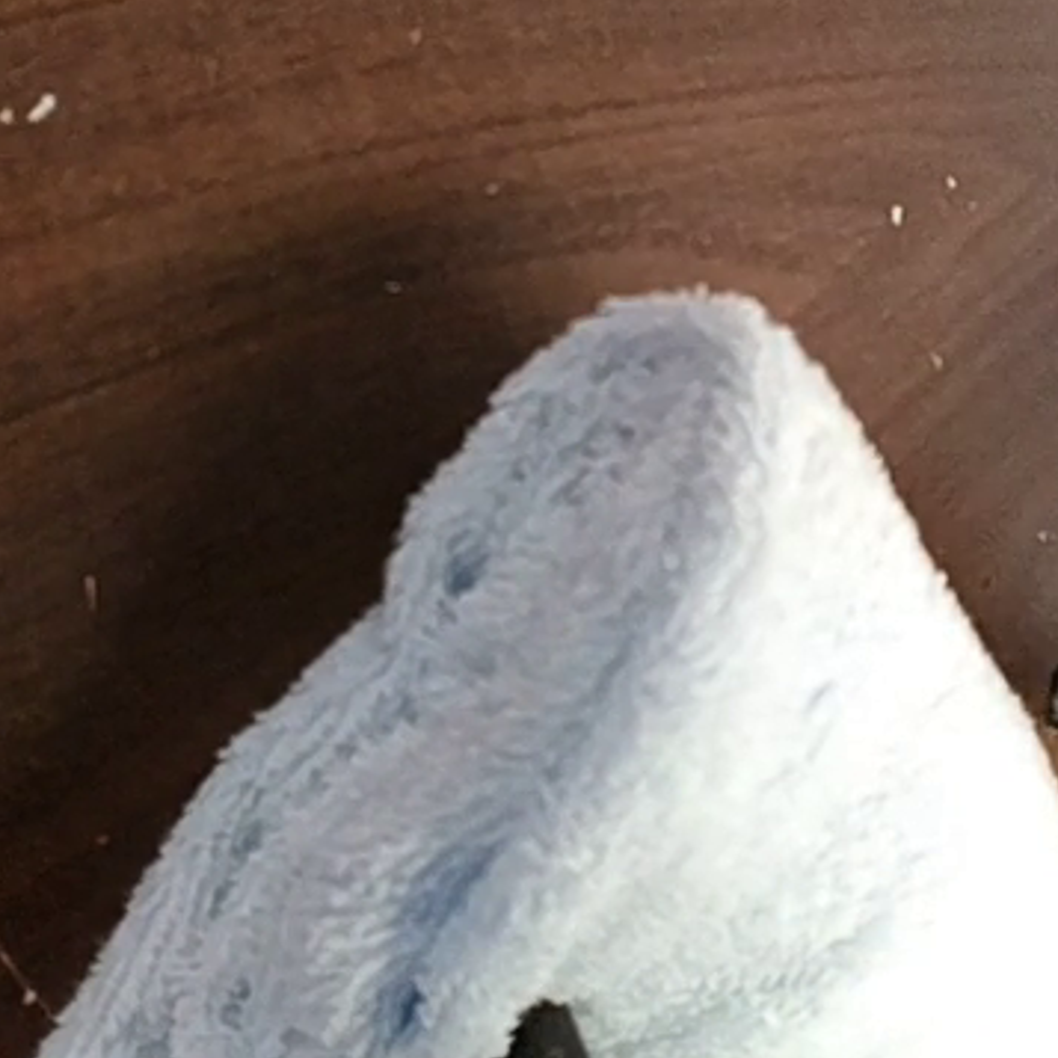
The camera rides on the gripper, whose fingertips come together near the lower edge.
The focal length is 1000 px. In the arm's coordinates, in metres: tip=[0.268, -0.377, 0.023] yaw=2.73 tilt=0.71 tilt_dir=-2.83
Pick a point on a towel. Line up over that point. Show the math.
Towel: pixel (668, 757)
Spot straight below the gripper: (428, 989)
Offset right in the image ~ 0.001 m
Offset up in the image ~ 0.035 m
Image right, in the arm's axes = (cos(yaw), sin(yaw)) = (cos(2.73), sin(2.73)) = (-0.916, 0.400)
Image up, in the arm's axes = (-sin(yaw), cos(yaw)) = (-0.400, -0.916)
Move = offset right * image right + offset up * image up = 0.001 * (-0.916, 0.400) + 0.035 * (-0.400, -0.916) = (-0.015, -0.032) m
Target = tip + move = (0.268, -0.377) + (-0.015, -0.032) = (0.253, -0.409) m
Distance to move = sqrt((-0.015)**2 + (-0.032)**2) = 0.035 m
Lined up before the move (within 0.02 m)? 0.035 >= 0.02, so no
